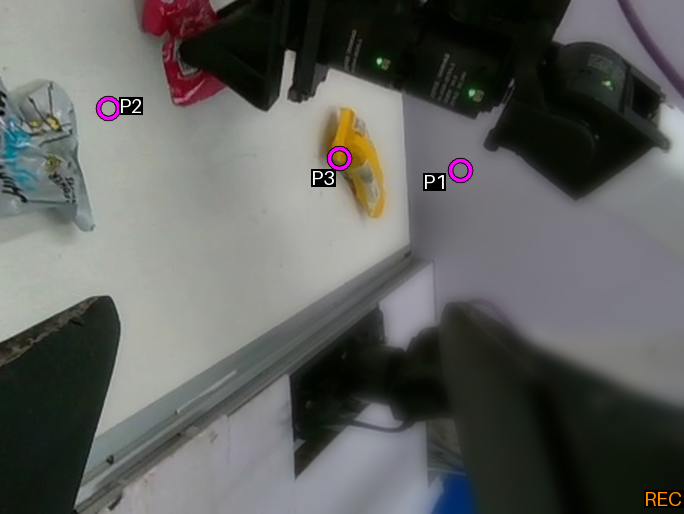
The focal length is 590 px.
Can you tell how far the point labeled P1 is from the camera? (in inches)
32.4
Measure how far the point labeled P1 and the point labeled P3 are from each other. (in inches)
11.5
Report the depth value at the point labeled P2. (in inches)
13.9
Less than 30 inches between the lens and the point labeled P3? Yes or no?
yes
